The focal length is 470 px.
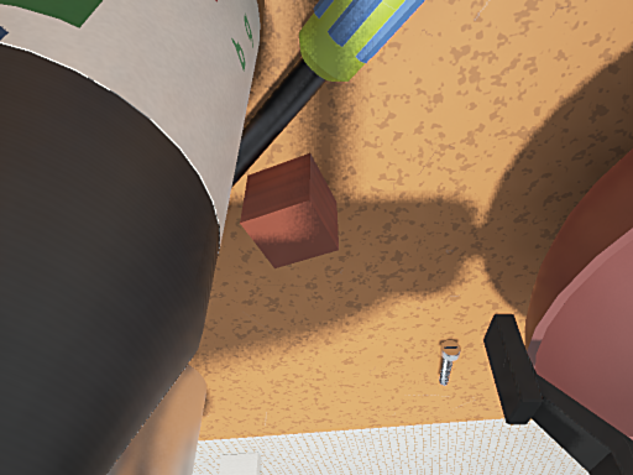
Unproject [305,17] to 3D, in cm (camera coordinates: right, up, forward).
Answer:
(-0.3, 5.6, 12.2)

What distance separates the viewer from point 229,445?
2.465 metres

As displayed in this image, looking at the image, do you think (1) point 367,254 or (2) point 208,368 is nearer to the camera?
(1) point 367,254

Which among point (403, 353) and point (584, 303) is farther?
point (403, 353)

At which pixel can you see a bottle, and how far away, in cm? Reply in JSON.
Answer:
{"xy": [110, 212], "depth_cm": 4.1}

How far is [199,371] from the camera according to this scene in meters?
0.253

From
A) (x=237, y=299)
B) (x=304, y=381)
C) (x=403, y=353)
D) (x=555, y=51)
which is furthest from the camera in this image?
(x=304, y=381)

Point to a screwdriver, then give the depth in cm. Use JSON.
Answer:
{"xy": [323, 58], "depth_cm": 11.1}

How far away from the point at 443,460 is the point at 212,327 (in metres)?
2.785

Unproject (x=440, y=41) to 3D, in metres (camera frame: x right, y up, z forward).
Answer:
(0.033, 0.052, 0.126)

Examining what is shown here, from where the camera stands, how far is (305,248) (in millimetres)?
150

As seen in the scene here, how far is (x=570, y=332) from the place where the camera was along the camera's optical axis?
18.0cm

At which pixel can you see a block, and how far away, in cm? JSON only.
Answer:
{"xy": [291, 212], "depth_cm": 13.9}

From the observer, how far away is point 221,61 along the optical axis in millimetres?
73

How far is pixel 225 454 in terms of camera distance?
2552 mm

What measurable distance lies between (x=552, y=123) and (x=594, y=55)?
2.2 centimetres

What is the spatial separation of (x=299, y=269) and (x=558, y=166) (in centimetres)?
10.1

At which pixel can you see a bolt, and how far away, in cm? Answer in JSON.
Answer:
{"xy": [449, 354], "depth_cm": 22.5}

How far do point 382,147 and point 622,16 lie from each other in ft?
0.231

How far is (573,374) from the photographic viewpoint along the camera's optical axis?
179mm

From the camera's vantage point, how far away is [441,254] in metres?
0.187
